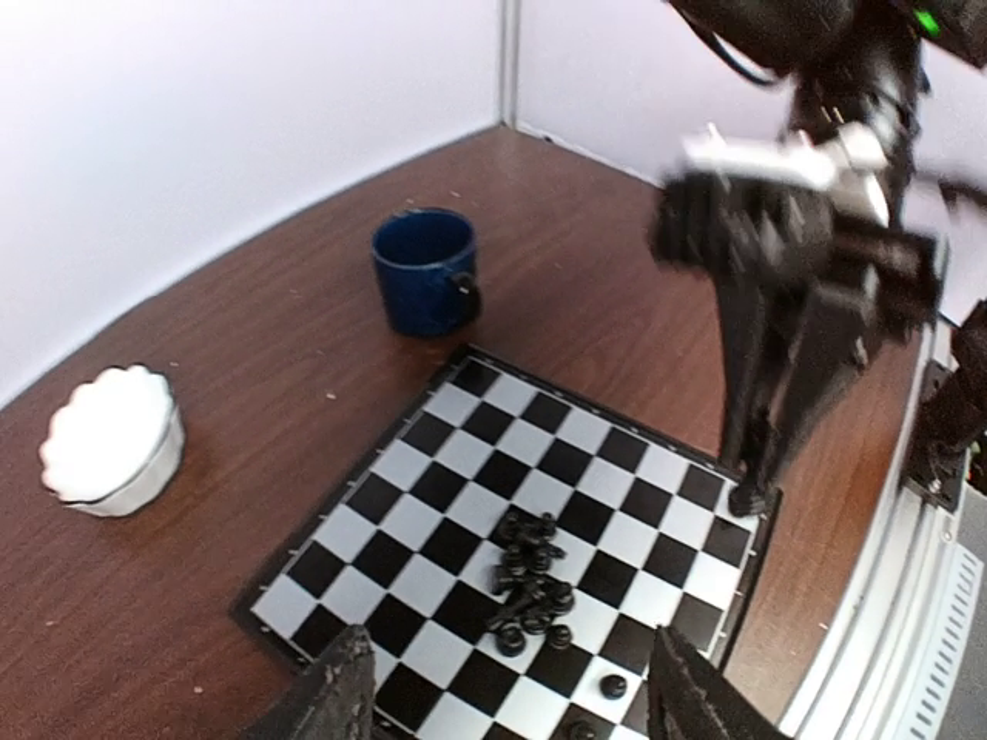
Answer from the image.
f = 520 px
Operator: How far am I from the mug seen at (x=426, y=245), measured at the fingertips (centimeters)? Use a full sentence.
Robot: The Euclidean distance from the gripper fingertips to the mug seen at (x=426, y=245) is 41.9 centimeters.
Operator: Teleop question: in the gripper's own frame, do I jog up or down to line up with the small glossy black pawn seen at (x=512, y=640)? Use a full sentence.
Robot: To aim directly at the small glossy black pawn seen at (x=512, y=640), the end effector must shift, in its own frame, down.
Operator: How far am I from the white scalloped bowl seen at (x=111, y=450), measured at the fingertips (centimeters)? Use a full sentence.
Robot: The Euclidean distance from the gripper fingertips to the white scalloped bowl seen at (x=111, y=450) is 42.8 centimeters.
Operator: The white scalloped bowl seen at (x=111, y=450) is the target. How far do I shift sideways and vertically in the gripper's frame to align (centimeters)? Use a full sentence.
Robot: In gripper coordinates, pointing the fingers straight at the white scalloped bowl seen at (x=111, y=450) calls for a shift of 34.2 centimeters left and 11.0 centimeters down.
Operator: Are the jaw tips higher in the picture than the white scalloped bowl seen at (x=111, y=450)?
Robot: No.
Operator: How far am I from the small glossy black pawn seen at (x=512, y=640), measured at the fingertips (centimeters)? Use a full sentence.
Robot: The Euclidean distance from the gripper fingertips to the small glossy black pawn seen at (x=512, y=640) is 20.5 centimeters.
